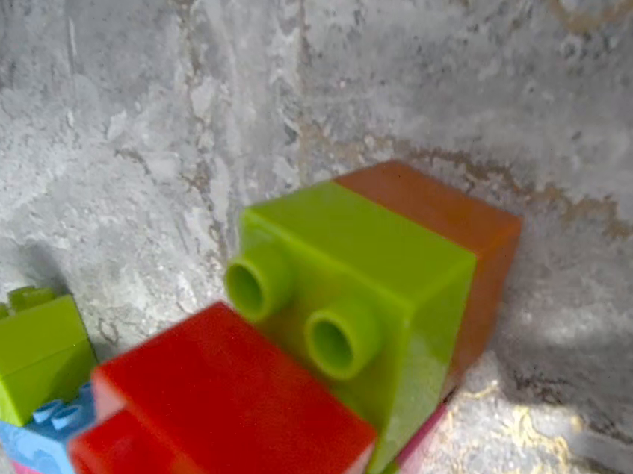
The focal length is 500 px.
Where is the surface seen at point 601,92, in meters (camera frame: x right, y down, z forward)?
(0.045, -0.022, 0.073)

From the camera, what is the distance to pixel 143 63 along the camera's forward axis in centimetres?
15.5

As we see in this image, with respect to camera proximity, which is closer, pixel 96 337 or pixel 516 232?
pixel 516 232

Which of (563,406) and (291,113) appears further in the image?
(291,113)

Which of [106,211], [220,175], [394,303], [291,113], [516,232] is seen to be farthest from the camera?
[106,211]

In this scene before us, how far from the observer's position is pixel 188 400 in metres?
0.07

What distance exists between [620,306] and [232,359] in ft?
0.21

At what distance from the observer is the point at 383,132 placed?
10.5 cm

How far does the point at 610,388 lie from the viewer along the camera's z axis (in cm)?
8.3

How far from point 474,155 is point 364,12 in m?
0.03

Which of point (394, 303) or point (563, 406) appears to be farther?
point (563, 406)

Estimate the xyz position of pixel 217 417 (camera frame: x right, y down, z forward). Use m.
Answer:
(-0.011, 0.021, 0.067)

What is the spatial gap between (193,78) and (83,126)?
0.199 feet

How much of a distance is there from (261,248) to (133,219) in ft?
0.39

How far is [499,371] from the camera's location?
10.0 centimetres

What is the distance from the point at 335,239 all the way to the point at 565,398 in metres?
0.06

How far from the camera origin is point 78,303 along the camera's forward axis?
0.758ft

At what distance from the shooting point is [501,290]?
9.3 cm

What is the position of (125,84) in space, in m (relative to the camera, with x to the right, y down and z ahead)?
(-0.050, -0.039, 0.163)

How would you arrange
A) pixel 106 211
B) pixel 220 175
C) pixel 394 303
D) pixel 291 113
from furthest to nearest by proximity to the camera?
1. pixel 106 211
2. pixel 220 175
3. pixel 291 113
4. pixel 394 303

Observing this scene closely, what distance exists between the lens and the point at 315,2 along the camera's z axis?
10.8 cm

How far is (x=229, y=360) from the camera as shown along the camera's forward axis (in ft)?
0.24
